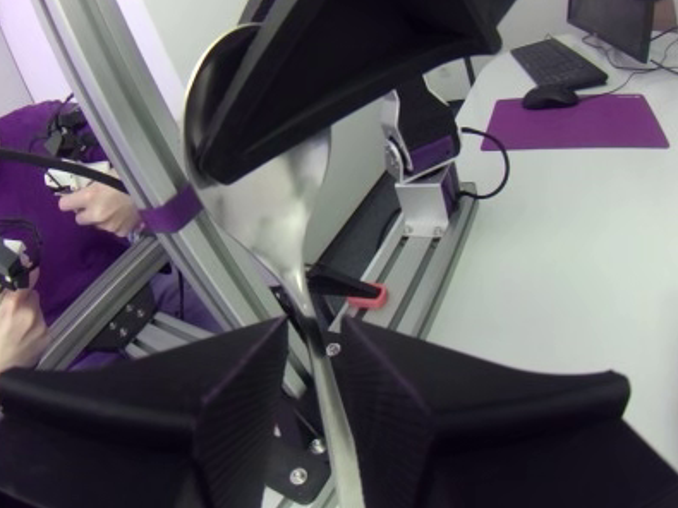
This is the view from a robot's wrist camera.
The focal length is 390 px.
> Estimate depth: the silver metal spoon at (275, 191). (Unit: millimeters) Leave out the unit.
110
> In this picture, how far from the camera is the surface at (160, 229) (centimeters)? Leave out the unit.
17.6
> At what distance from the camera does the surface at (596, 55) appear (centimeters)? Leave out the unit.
83.5
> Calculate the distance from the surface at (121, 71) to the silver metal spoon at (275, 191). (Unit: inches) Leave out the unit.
4.1
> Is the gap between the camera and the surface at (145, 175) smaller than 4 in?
No
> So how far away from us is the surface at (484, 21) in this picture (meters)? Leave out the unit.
0.081
